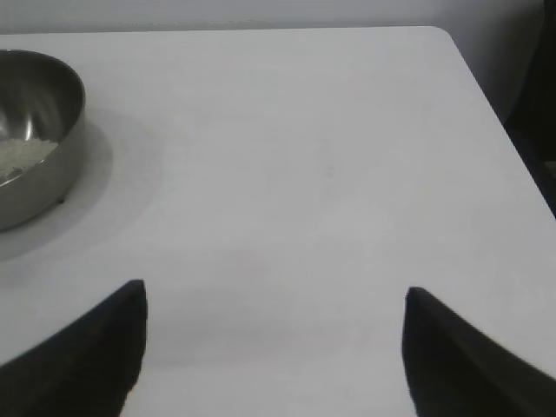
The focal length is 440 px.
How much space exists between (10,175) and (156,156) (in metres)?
0.145

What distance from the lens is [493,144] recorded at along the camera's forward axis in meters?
0.500

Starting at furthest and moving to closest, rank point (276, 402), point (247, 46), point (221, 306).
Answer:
point (247, 46)
point (221, 306)
point (276, 402)

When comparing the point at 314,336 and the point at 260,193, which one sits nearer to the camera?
the point at 314,336

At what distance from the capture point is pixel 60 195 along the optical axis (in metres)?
0.426

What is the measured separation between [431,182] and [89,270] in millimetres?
341

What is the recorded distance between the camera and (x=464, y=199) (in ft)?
1.464

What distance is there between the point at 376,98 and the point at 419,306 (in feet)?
1.583

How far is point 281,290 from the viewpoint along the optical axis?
37.9 cm

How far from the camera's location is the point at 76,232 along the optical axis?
42.2cm

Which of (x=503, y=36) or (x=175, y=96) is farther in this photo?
(x=503, y=36)

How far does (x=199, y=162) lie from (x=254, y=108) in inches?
4.40

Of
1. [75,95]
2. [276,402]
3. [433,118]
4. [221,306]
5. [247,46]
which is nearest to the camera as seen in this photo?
[276,402]

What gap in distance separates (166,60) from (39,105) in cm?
19.4

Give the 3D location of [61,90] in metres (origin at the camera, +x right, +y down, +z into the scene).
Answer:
(-0.227, -0.112, 0.465)

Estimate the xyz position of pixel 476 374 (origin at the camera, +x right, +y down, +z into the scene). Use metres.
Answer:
(0.035, 0.032, 0.081)

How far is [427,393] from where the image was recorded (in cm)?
9.7

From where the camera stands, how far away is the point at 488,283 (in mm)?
383

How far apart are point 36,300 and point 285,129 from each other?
0.993 ft

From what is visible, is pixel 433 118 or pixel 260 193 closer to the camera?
pixel 260 193

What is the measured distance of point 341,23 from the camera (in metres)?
0.704

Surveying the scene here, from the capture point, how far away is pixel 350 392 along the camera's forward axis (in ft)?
1.064

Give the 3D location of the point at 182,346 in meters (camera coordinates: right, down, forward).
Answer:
(-0.076, 0.115, 0.348)
